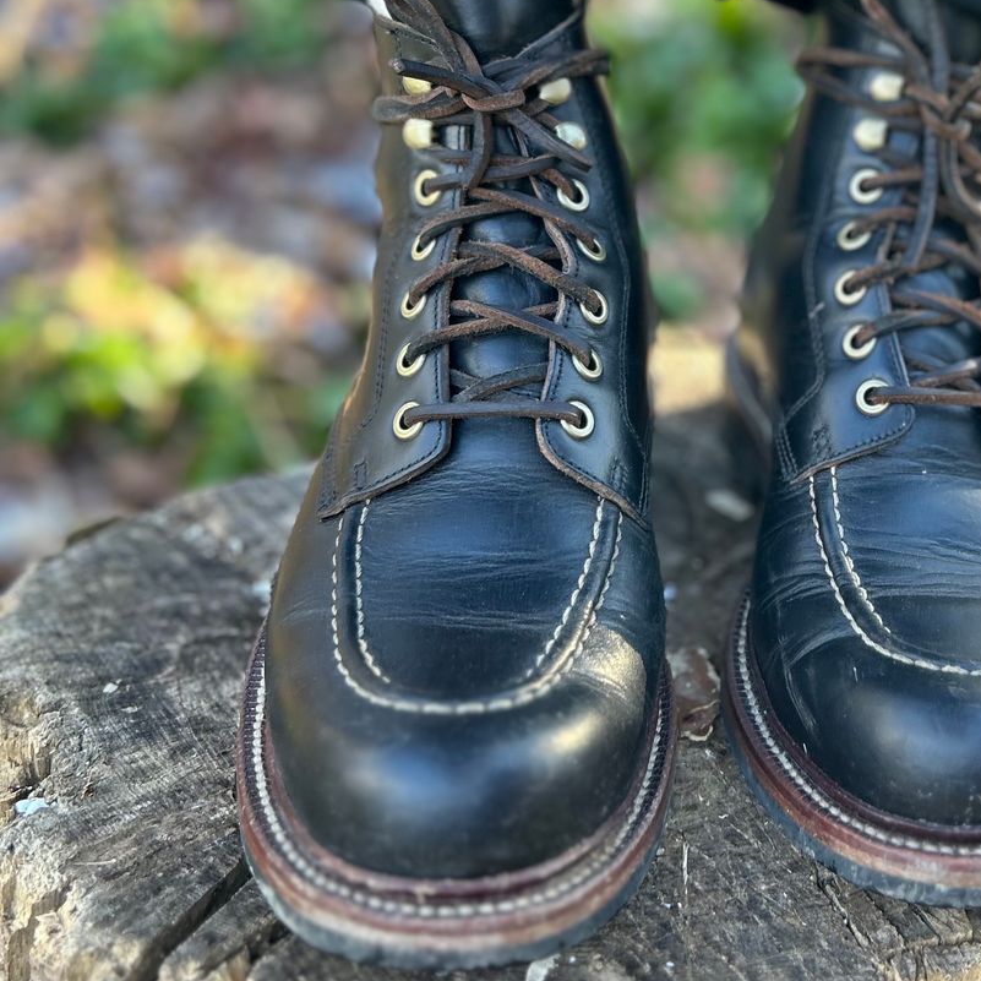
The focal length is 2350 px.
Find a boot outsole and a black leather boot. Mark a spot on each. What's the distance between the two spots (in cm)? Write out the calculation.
Boot outsole: at (447, 903), depth ~ 59.4 cm
Black leather boot: at (475, 522), depth ~ 64.7 cm
Difference in the image plane ~ 9.1 cm
Depth difference = 64.7 - 59.4 = 5.3 cm
Total distance = sqrt(difference in the image plane**2 + depth difference**2) = sqrt(9.1**2 + 5.3**2) = 10.5 cm
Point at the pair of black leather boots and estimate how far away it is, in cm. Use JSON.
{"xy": [545, 546], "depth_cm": 64.7}
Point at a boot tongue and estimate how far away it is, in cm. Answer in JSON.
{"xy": [959, 50], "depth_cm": 75.2}
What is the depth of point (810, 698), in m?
0.651
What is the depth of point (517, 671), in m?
0.615
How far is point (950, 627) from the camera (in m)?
0.650
